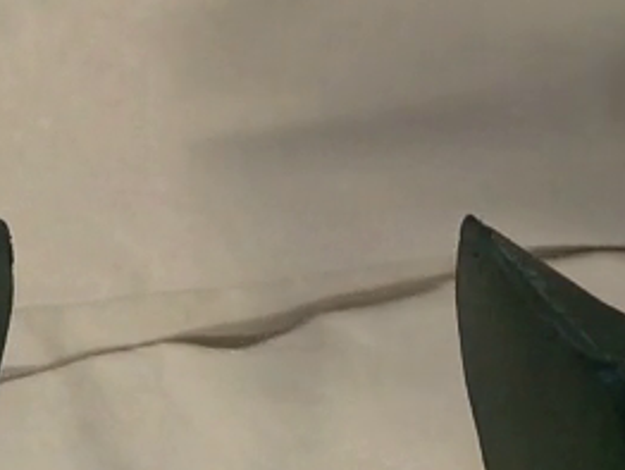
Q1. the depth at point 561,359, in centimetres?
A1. 9.8

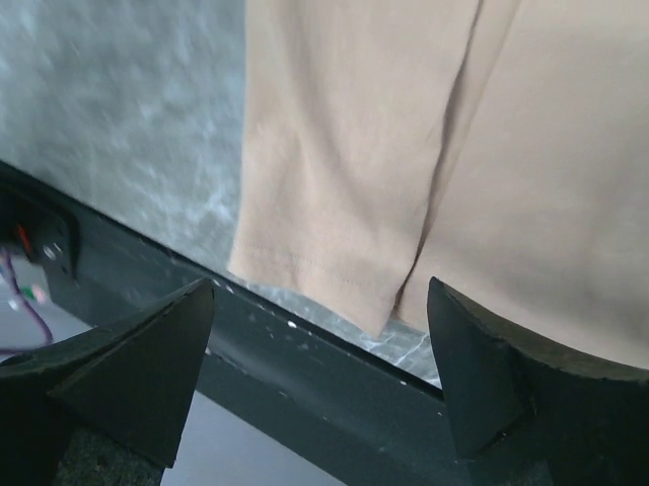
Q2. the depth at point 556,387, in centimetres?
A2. 6.2

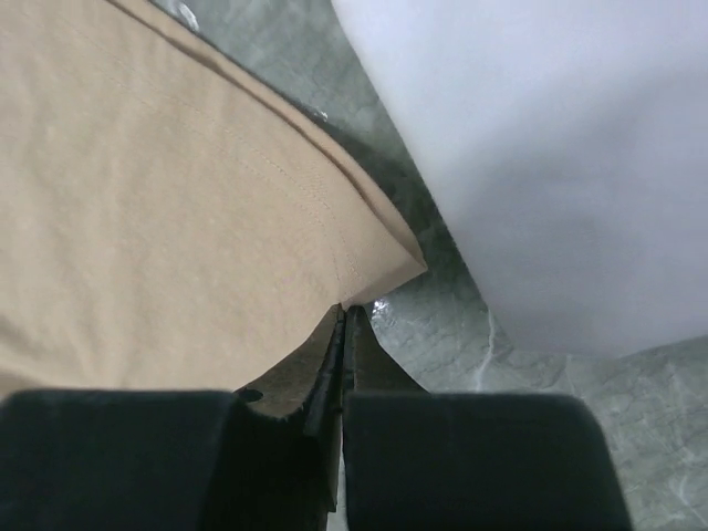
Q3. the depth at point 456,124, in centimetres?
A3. 10.0

